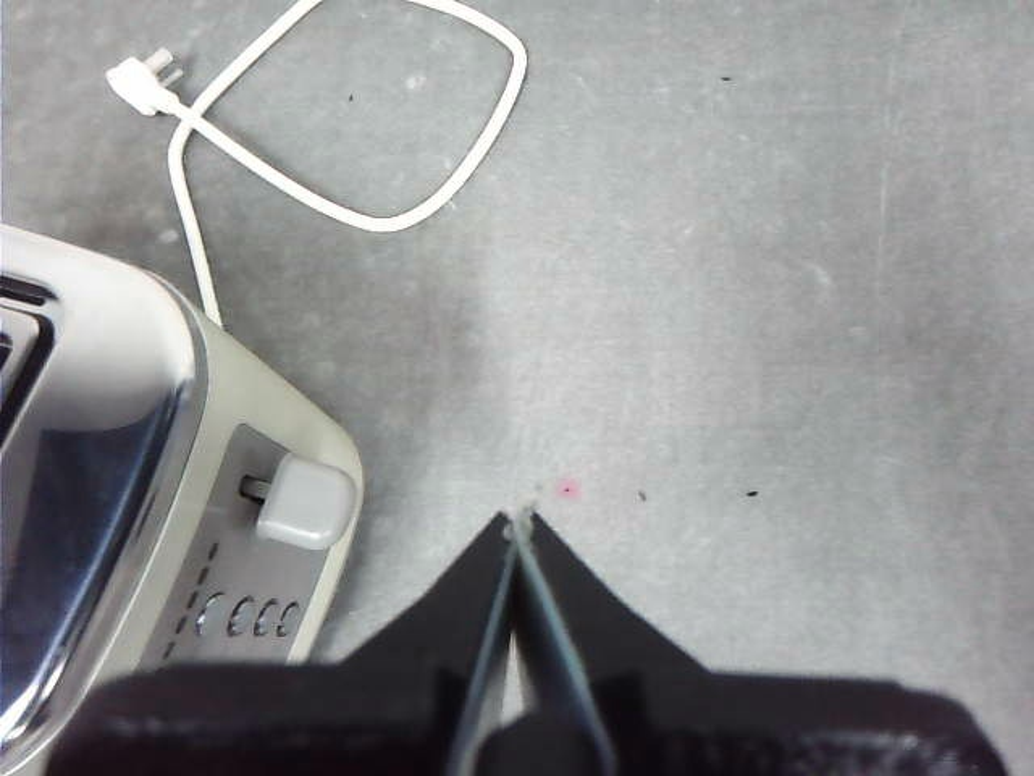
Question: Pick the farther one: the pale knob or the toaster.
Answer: The pale knob.

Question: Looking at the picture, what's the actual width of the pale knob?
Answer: 2.6 cm.

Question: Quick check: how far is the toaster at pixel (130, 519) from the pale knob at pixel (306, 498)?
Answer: 4.9 cm.

